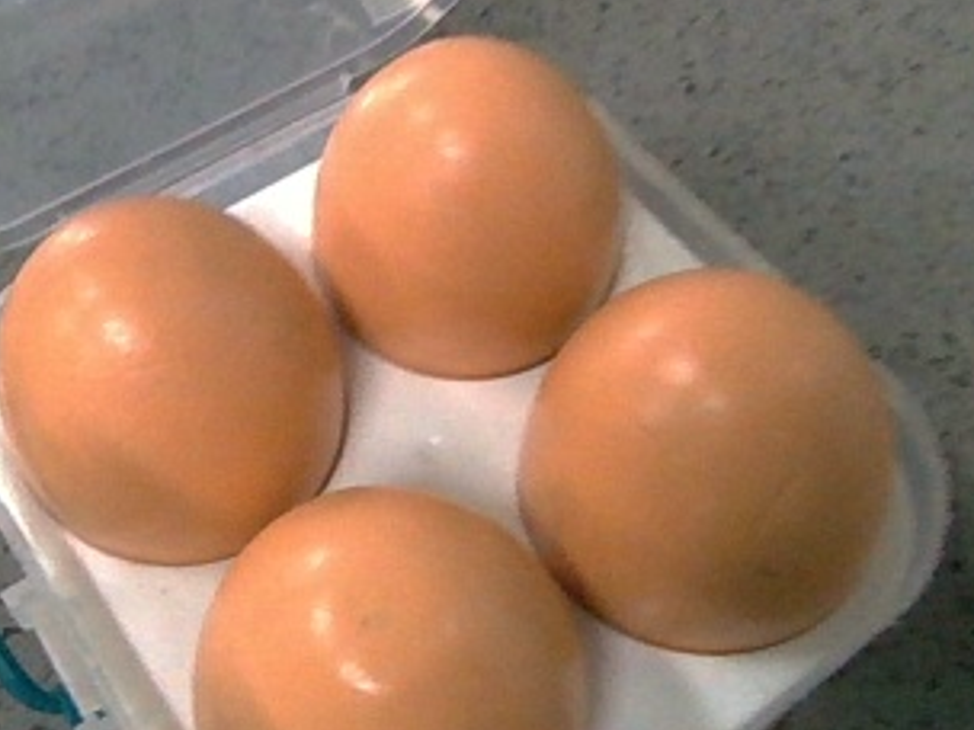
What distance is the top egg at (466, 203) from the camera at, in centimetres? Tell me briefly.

15.8 centimeters from the camera.

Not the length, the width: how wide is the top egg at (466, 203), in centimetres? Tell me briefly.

About 4.0 centimeters, judging by the image.

